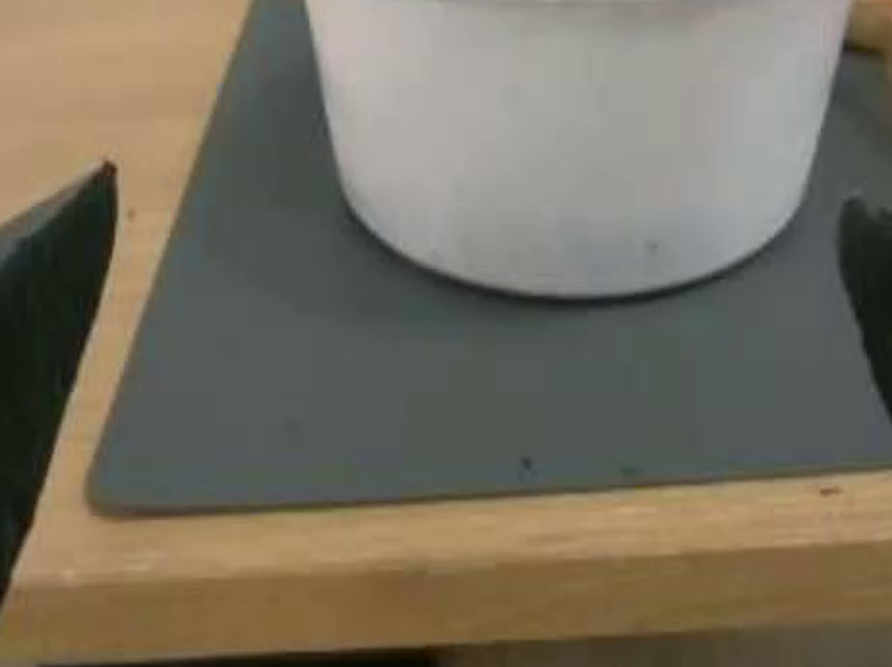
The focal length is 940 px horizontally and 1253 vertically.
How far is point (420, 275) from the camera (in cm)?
33.9
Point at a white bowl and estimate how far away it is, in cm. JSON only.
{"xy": [585, 41], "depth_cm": 26.7}
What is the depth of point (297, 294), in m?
0.34
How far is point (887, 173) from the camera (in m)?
0.37
